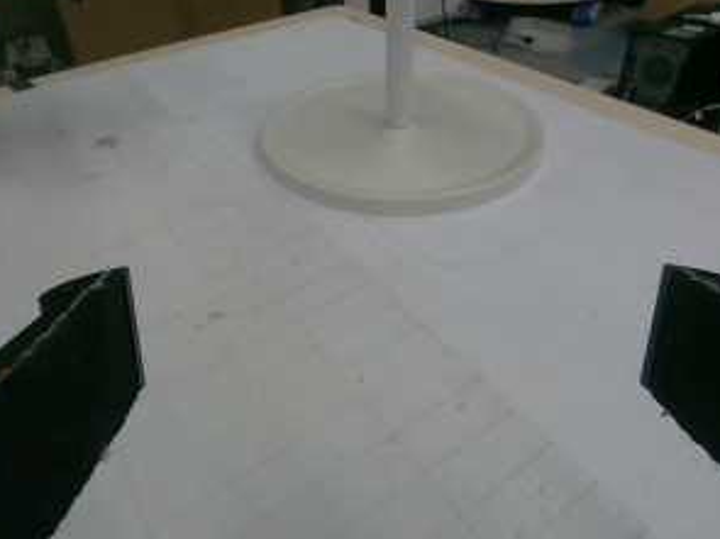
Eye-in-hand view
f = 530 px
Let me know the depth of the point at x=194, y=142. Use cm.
Around 41.3 centimetres.
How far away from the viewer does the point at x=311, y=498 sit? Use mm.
Approximately 193 millimetres.
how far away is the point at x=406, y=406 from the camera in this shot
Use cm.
The point at x=406, y=406 sits about 22.3 centimetres away.
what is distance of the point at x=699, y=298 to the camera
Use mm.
Roughly 82 millimetres from the viewpoint.
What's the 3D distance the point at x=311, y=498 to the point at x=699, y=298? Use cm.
It's about 15.3 centimetres.
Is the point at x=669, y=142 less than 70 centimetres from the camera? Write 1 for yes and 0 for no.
1
